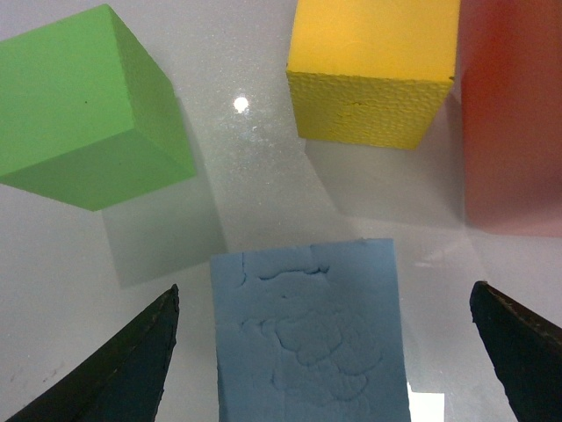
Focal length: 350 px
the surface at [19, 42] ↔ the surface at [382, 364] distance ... 17.7 centimetres
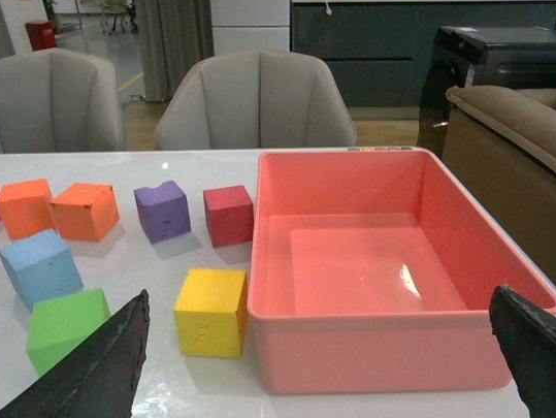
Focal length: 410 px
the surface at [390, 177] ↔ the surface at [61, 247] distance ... 44.2 centimetres
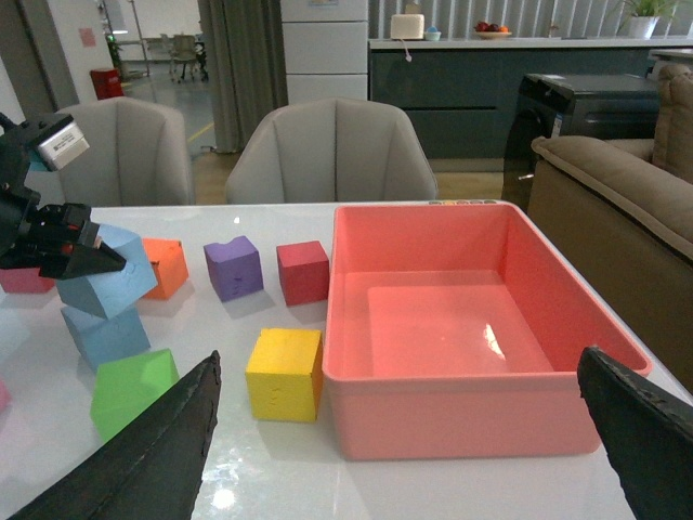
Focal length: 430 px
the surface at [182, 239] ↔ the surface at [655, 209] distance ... 118.0 centimetres
